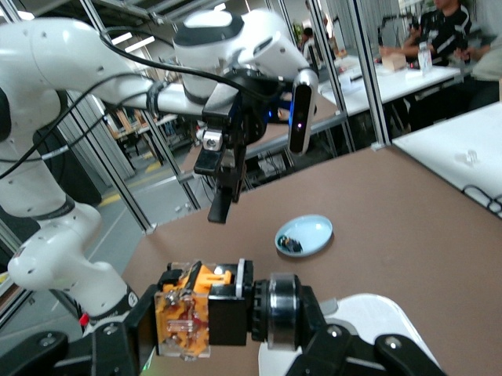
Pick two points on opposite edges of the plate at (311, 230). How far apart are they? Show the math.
Actual size: about 18.7 cm
Edges: (277, 249), (330, 222)
Apparent size = sqrt((330 - 277)^2 + (249 - 222)^2) = 59 px
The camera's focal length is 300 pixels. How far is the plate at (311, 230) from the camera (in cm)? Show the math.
Depth = focal length * actual size / apparent size = 300 * 18.7 / 59 = 95.1 cm
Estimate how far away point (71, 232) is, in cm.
67.6
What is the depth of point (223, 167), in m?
0.379
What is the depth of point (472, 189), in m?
0.866
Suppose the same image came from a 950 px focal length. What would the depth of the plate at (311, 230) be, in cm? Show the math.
Depth = focal length * actual size / apparent size = 950 * 18.7 / 59 = 301.1 cm
